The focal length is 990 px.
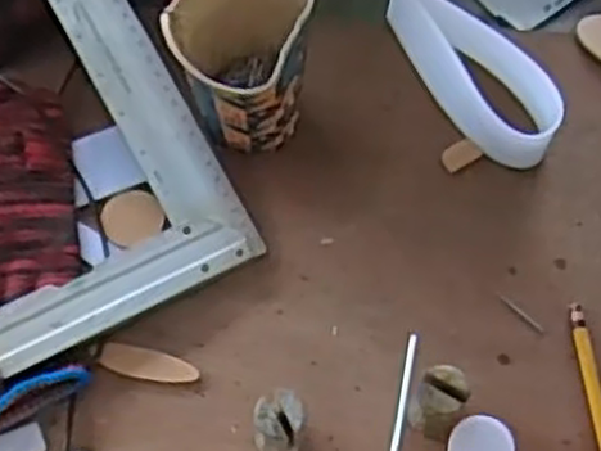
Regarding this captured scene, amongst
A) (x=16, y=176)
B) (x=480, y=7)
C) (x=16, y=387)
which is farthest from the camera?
(x=480, y=7)

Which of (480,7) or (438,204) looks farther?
(480,7)

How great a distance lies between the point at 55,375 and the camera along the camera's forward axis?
50.3 cm

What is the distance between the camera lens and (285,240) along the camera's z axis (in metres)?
0.551

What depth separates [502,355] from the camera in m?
0.526

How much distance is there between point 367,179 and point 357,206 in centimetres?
1.9

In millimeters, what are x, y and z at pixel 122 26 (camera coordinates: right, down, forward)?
(-99, -112, 572)

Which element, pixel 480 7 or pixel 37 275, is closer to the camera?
pixel 37 275

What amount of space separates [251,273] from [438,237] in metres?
0.107

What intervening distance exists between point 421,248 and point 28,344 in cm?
21.4

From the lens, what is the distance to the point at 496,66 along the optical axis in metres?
0.562

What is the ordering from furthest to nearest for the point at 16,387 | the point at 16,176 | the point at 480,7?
the point at 480,7 → the point at 16,176 → the point at 16,387

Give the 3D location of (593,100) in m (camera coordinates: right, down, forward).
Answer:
(0.180, -0.077, 0.596)

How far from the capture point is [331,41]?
2.007ft

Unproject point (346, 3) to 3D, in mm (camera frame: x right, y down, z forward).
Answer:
(29, -141, 630)

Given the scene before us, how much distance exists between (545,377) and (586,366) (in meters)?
0.023

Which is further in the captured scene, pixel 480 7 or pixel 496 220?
pixel 480 7

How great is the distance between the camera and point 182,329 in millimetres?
533

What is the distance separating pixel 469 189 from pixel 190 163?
0.159m

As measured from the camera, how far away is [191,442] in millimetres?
509

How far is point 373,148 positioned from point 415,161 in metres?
0.026

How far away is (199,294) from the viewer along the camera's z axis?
0.539 metres

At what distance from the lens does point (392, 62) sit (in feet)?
1.988
